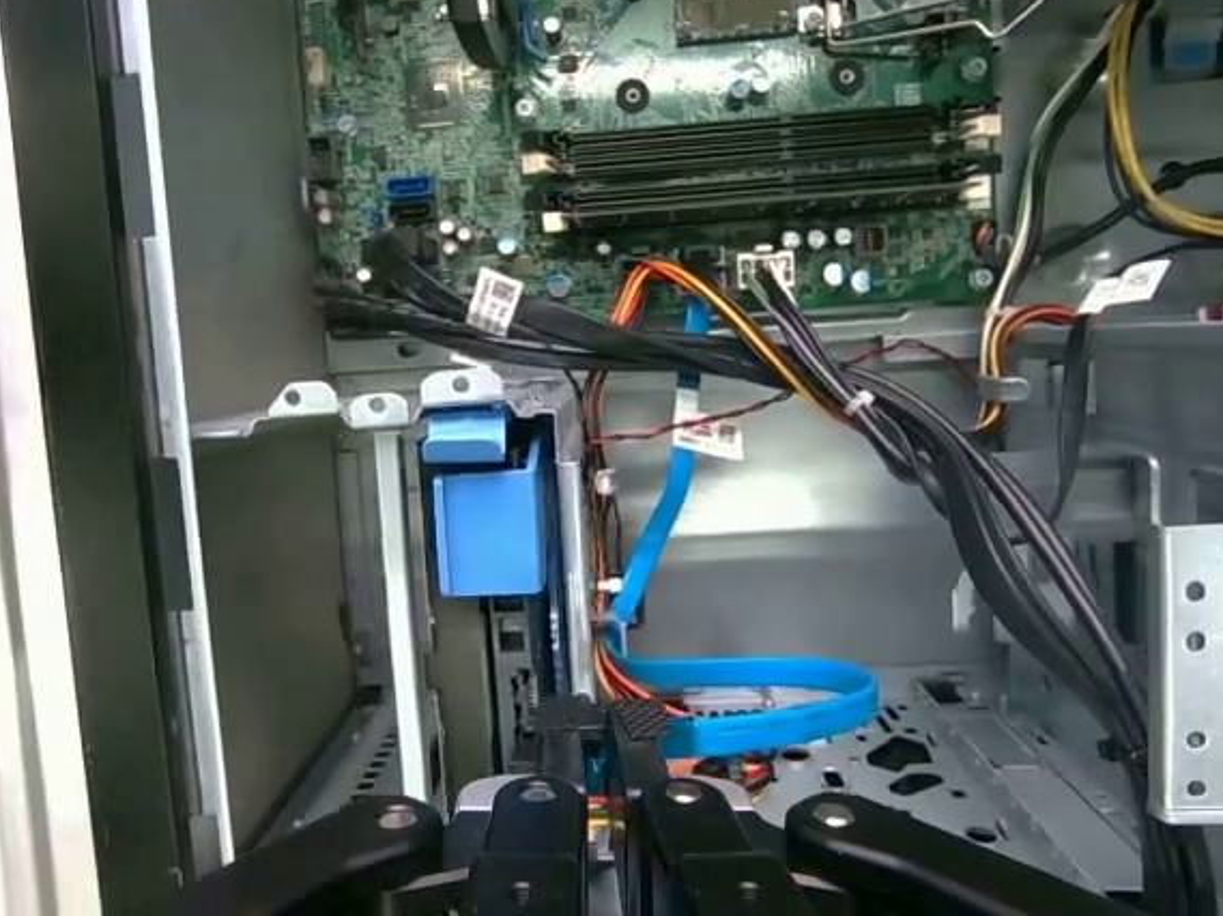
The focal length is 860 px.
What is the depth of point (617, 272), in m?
0.308
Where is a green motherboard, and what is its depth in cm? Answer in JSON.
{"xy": [671, 115], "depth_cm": 30.4}
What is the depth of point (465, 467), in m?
0.180
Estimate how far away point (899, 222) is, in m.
0.299
